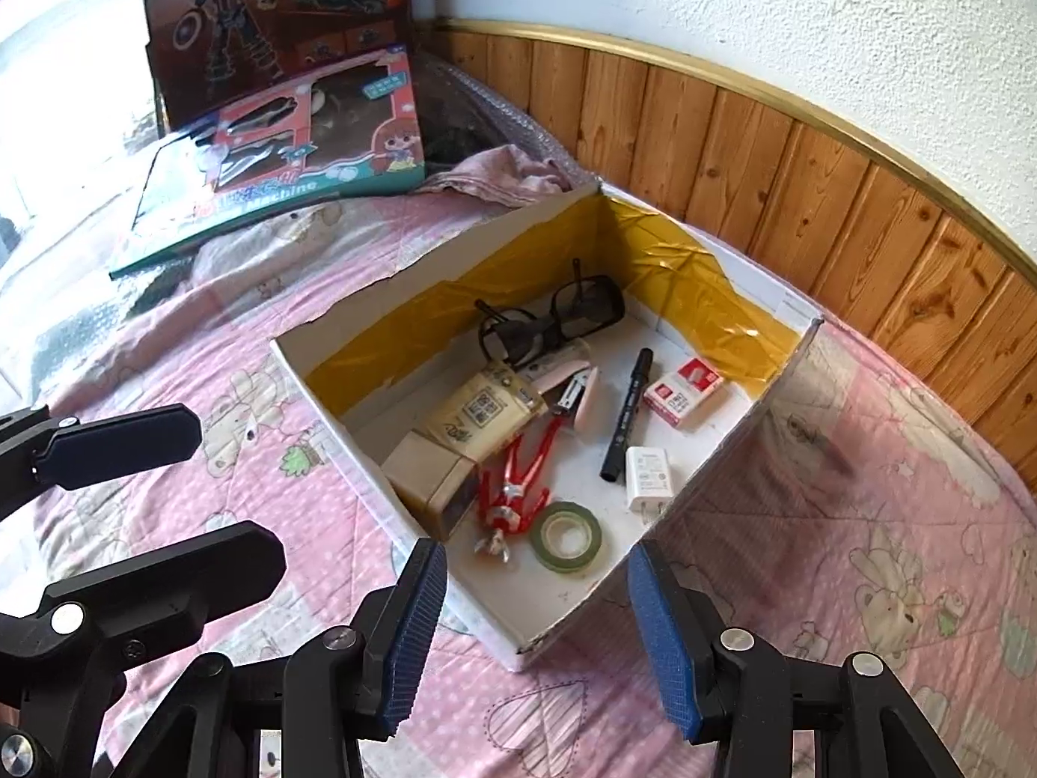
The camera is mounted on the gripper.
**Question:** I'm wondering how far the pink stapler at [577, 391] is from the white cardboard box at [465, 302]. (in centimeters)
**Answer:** About 11 centimeters apart.

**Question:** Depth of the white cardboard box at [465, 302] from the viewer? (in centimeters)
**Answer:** Estimated at 35 centimeters.

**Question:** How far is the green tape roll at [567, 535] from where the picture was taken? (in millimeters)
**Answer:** Roughly 306 millimeters.

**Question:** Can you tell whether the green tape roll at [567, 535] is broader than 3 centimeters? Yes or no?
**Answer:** yes

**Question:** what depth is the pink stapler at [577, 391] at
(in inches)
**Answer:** 14 inches from the camera.

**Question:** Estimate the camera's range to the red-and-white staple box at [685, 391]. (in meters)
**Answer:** About 0.37 meters.

